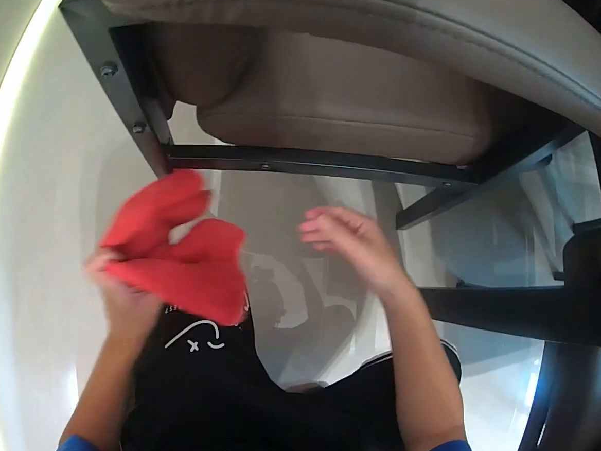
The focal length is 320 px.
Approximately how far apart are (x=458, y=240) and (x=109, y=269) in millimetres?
855

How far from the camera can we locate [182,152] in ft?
1.17

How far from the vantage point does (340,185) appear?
833 millimetres

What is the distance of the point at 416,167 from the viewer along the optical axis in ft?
1.38

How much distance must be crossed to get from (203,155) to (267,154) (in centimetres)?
7.9

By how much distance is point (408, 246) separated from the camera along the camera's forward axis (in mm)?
821

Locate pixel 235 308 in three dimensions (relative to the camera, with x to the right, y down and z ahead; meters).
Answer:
(-0.069, 0.090, 0.329)

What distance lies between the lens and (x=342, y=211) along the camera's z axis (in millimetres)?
401

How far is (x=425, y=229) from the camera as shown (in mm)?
823

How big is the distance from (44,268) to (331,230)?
79.7 cm

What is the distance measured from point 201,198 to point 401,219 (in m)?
0.58

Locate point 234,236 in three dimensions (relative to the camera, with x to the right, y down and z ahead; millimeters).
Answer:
(-89, 15, 420)

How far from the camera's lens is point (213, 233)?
1.300 feet

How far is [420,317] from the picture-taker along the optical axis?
34.3cm

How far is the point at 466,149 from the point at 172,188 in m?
0.38

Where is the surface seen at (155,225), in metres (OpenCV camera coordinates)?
(-0.165, 0.002, 0.334)

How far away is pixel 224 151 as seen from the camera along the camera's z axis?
37.2 centimetres
